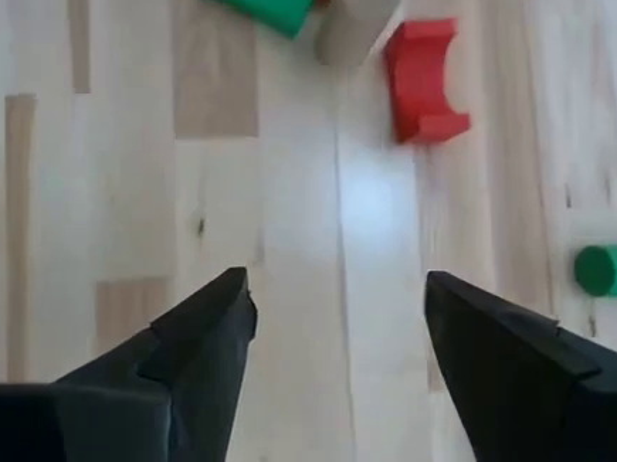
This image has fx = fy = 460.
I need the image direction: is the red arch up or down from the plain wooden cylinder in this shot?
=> down
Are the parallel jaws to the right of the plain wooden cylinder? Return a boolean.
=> false
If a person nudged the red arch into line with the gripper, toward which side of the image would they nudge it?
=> left
